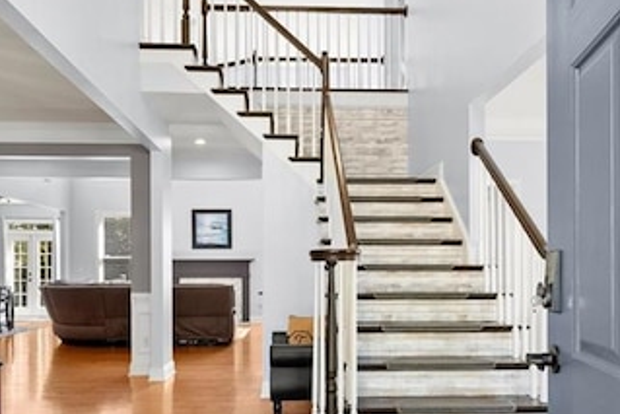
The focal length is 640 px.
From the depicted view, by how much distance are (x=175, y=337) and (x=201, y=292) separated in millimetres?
722

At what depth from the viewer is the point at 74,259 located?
43.3 feet

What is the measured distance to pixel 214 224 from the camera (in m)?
12.6

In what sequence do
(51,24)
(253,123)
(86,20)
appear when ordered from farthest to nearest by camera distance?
(253,123) → (86,20) → (51,24)

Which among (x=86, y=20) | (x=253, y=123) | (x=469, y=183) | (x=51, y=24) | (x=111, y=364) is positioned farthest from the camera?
(x=111, y=364)

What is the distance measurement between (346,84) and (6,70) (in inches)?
158

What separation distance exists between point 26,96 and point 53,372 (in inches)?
108

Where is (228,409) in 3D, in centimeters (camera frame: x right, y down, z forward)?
(-60, 150, 461)

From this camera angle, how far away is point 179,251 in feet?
40.6

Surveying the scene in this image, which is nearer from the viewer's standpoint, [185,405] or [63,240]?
[185,405]

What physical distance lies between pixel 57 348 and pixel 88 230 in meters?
5.47

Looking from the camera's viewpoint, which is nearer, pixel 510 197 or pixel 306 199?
pixel 510 197

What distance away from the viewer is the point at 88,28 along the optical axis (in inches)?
154

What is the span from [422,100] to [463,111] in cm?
145

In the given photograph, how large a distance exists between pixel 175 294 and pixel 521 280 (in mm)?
5528

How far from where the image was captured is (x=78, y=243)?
13280 millimetres

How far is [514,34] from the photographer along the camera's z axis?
3.68 metres

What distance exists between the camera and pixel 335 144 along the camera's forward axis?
4462mm

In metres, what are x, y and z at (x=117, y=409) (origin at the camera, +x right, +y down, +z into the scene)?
(-1.44, 1.51, 4.67)

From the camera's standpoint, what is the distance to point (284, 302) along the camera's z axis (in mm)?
5270

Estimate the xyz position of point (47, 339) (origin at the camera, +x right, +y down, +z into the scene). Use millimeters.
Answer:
(-3829, 1941, 9208)

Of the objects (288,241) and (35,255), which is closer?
(288,241)

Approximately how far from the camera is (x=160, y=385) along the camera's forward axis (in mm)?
5546
